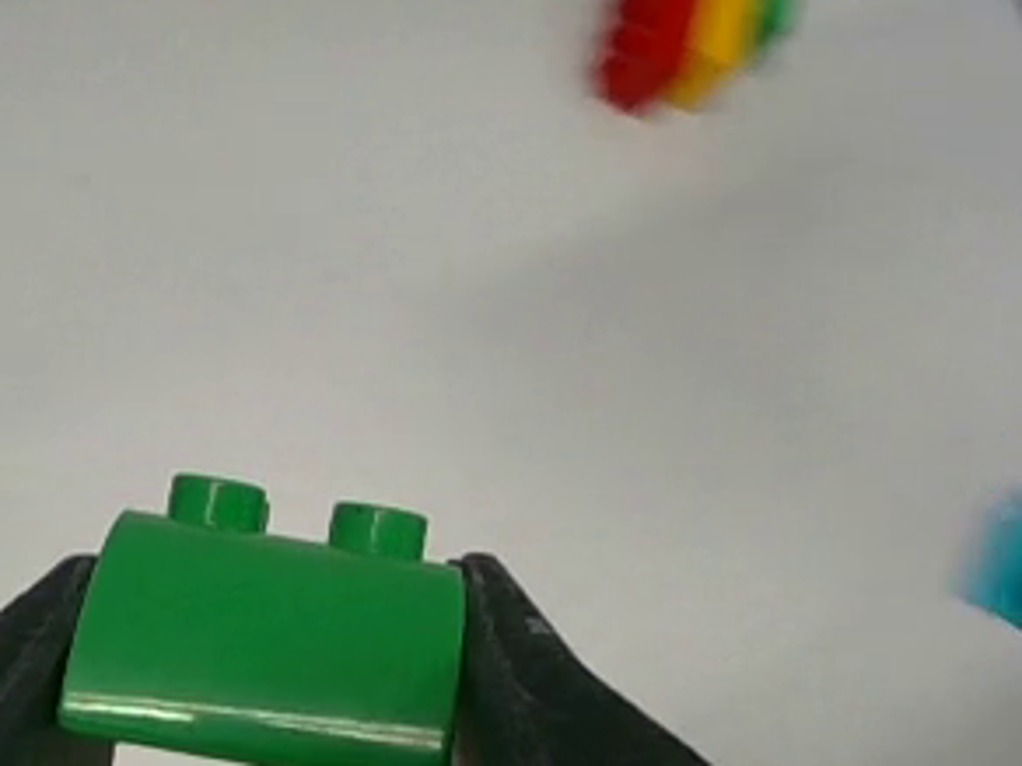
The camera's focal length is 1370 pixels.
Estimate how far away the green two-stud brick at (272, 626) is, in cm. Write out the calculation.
Real size ≈ 2.0 cm
Opposite edges: (249, 762), (288, 535)
Apparent size = √((288 − 249)² + (762 − 535)²) = 230 px
Depth = focal length × real size ÷ apparent size = 1370 × 2.0 ÷ 230 = 11.9 cm
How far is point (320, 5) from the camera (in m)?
0.464
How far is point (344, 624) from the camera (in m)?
0.114
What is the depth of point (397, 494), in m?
0.425
